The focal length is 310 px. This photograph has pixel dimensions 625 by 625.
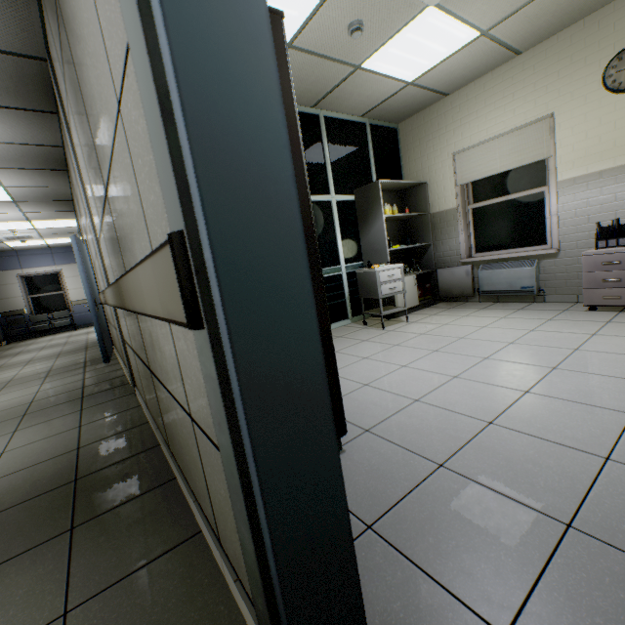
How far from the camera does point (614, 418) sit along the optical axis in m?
1.67

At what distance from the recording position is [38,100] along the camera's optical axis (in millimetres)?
3428

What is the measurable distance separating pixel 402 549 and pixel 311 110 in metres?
5.18

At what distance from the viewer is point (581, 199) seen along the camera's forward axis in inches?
154

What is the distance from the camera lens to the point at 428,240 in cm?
552

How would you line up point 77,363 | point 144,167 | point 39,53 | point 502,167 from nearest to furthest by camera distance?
1. point 144,167
2. point 39,53
3. point 502,167
4. point 77,363

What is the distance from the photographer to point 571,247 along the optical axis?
4098 mm

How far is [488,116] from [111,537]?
19.8 feet

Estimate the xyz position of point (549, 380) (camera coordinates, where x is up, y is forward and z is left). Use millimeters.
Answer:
(-476, 2189, -1659)

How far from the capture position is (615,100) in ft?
11.5

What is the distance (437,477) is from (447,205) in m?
4.94

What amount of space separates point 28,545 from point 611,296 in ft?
17.0

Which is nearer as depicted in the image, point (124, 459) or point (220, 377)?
point (220, 377)

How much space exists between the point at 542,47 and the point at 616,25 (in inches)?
27.6

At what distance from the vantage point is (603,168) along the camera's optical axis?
371 cm

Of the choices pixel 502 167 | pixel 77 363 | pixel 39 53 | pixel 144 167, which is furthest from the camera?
pixel 77 363

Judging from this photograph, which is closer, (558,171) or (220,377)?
(220,377)

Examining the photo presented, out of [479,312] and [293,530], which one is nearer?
[293,530]

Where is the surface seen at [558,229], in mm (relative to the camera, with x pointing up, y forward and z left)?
(1098, 4156, -3267)

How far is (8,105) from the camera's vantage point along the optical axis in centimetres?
344

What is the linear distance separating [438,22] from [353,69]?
100 centimetres

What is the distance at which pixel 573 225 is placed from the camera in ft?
13.2

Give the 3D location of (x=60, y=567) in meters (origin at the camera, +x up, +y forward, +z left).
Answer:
(-1.05, 1.29, 1.04)
